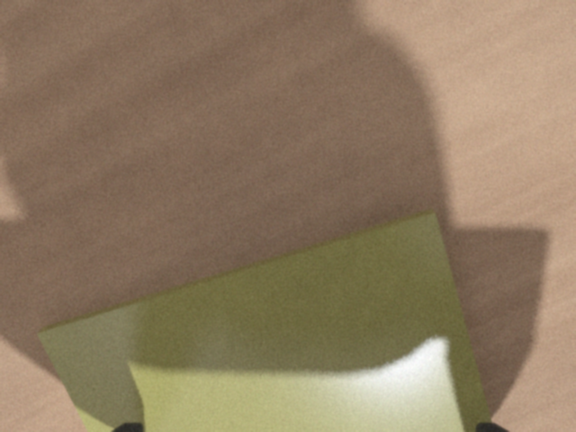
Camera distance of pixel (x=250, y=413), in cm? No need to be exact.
~14 cm
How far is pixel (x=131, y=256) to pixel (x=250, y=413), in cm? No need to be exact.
~5 cm
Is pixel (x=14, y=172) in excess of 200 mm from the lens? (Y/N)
N
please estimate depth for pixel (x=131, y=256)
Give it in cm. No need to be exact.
~13 cm
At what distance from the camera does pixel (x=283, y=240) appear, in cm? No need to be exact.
~13 cm
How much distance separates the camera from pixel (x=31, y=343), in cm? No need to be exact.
~14 cm
